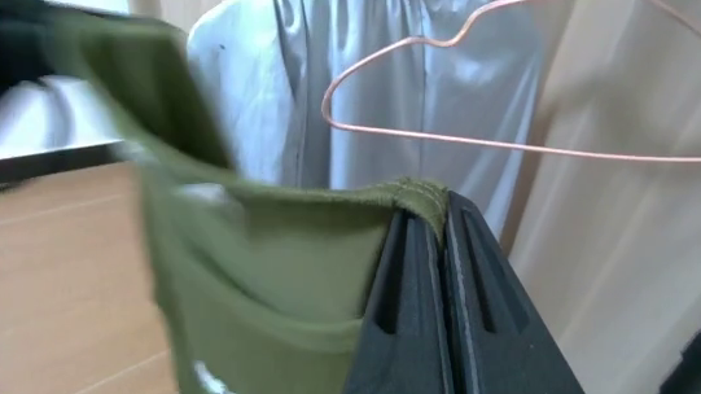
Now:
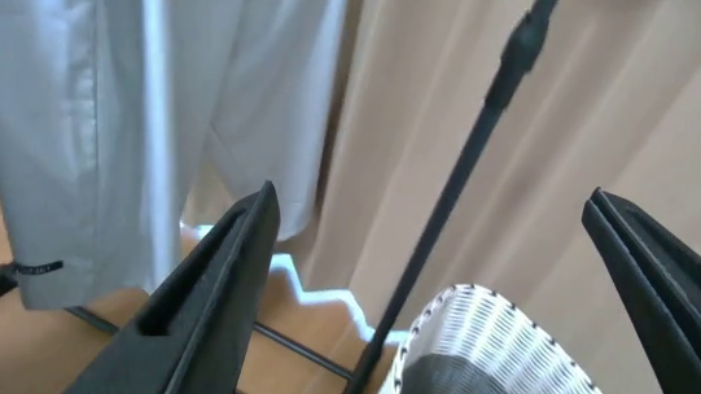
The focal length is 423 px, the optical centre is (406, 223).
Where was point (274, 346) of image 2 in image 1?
out of view
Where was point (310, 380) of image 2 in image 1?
out of view
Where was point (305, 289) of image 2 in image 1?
out of view
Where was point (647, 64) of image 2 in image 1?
out of view
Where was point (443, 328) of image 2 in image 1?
out of view
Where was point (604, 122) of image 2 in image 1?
out of view
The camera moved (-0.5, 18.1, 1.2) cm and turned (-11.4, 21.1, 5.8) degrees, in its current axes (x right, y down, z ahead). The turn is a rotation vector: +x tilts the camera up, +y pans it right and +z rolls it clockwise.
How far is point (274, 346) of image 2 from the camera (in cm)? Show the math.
Same point in image 1: out of view, so can't triangulate
Estimated depth ≈ 85.3 cm
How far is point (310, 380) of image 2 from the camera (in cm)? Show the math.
Same point in image 1: out of view, so can't triangulate
Estimated depth ≈ 82.9 cm
